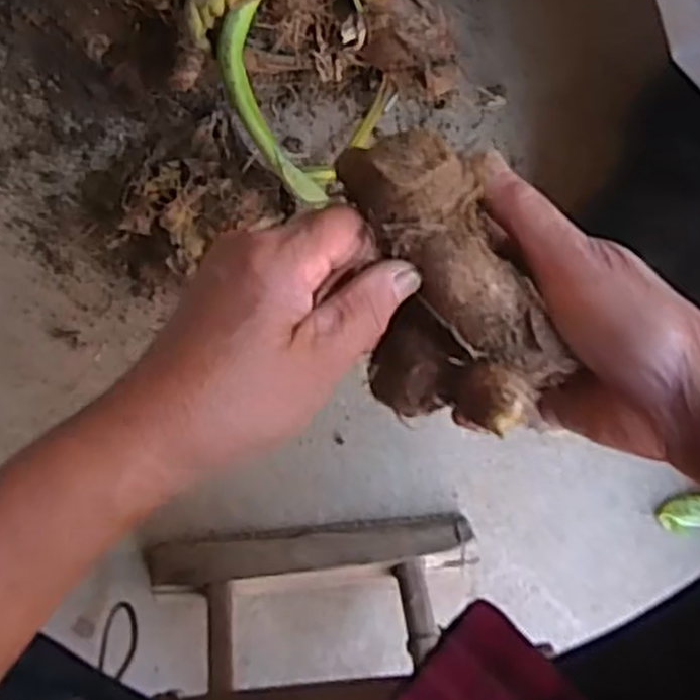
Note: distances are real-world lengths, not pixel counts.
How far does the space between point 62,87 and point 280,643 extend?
0.497 m

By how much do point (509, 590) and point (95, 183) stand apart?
1.585 feet

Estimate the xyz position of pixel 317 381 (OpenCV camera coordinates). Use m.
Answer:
(-0.012, 0.009, 0.257)

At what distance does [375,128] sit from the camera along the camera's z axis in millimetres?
628

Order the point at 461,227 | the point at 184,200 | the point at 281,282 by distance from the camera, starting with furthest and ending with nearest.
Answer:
1. the point at 184,200
2. the point at 461,227
3. the point at 281,282

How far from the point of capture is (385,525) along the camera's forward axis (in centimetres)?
67.9

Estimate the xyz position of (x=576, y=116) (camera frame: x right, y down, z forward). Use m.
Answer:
(0.187, -0.196, 0.633)

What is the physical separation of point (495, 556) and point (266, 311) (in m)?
0.512

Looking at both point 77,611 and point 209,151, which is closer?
point 209,151

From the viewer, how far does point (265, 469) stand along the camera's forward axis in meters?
0.673

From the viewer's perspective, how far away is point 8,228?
0.613 m

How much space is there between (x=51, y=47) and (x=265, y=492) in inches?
16.27

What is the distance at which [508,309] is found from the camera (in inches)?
11.16

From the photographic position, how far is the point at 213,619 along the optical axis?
24.95 inches

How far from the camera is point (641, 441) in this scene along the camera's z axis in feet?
0.988

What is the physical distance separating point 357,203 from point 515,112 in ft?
1.383

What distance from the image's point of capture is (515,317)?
0.931 ft

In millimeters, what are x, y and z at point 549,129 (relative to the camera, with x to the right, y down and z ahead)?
(168, -188, 644)

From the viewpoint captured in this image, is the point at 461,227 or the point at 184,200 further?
the point at 184,200

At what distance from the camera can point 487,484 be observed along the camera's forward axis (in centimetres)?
69.4

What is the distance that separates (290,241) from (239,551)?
0.457 m

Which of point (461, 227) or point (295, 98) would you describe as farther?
point (295, 98)

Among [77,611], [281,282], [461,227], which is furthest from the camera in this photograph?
[77,611]
